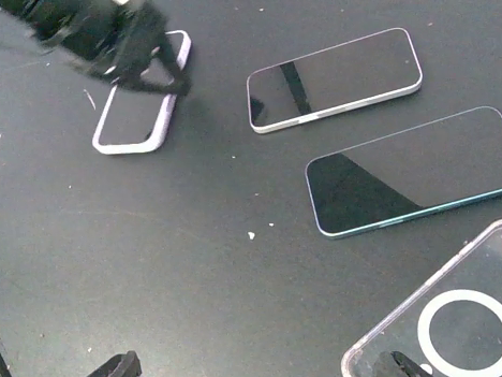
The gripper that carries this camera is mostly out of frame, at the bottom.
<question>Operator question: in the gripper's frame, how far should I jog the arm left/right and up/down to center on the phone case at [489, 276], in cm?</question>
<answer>right: 15.1cm; down: 7.3cm</answer>
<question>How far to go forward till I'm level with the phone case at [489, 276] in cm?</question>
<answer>~15.9cm</answer>
